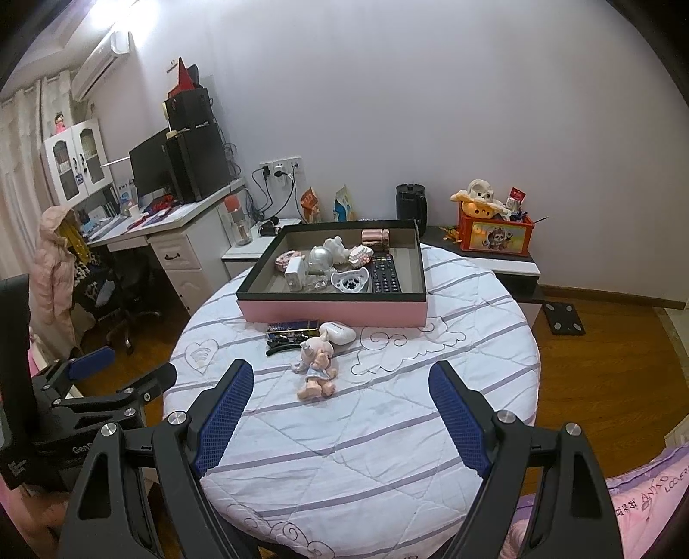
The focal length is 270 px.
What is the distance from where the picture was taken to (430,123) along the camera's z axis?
947 mm

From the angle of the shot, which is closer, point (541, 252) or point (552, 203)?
point (552, 203)

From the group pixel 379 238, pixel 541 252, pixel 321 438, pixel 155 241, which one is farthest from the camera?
pixel 541 252

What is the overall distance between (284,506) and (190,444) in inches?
8.15

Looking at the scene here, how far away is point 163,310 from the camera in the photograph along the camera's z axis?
5.628ft

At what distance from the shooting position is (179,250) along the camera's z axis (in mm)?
1054

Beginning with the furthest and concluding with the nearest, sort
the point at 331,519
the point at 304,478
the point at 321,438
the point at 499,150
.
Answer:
1. the point at 499,150
2. the point at 321,438
3. the point at 304,478
4. the point at 331,519

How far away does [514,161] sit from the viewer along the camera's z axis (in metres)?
0.927

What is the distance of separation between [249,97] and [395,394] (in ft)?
4.742

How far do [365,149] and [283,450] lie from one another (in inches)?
48.18

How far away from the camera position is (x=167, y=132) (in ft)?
3.474

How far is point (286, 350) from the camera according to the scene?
1.190ft

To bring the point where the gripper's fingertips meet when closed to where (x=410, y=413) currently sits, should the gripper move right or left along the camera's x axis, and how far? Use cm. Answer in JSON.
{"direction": "right", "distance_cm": 7.6}

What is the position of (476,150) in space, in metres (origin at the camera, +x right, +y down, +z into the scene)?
(0.619, -0.657, 0.962)

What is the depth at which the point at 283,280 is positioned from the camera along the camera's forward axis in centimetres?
49.2

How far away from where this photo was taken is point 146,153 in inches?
45.64

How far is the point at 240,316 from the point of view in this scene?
43.0cm

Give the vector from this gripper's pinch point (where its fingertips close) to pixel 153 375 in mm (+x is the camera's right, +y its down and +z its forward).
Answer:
(-125, 17, 10)

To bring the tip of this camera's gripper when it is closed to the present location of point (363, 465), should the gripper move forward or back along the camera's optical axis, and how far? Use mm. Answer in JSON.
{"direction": "forward", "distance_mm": 95}

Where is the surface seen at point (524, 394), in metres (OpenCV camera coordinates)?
(0.220, 0.119, 0.245)

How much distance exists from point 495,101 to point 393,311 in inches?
45.27

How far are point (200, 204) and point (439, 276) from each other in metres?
1.087

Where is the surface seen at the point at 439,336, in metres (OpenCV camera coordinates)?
(0.135, 0.056, 0.338)

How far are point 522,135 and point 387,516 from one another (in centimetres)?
138.5

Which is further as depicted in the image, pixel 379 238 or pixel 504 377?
pixel 379 238

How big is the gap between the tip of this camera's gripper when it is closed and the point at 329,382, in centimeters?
18.5

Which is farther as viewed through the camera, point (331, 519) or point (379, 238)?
point (379, 238)
